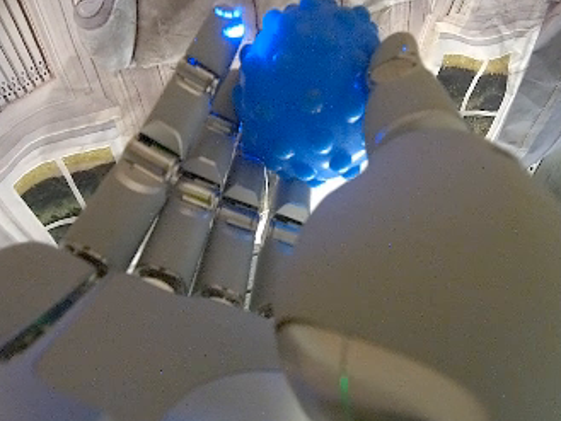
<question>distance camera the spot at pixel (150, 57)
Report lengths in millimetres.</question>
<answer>550 millimetres</answer>
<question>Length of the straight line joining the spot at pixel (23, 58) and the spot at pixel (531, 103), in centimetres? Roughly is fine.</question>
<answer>109 centimetres</answer>
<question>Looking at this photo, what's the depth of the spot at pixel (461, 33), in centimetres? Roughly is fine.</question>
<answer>78 centimetres</answer>
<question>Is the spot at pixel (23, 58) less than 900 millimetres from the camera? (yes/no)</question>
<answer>yes</answer>
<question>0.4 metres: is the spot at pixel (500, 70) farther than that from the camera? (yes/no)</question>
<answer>yes</answer>
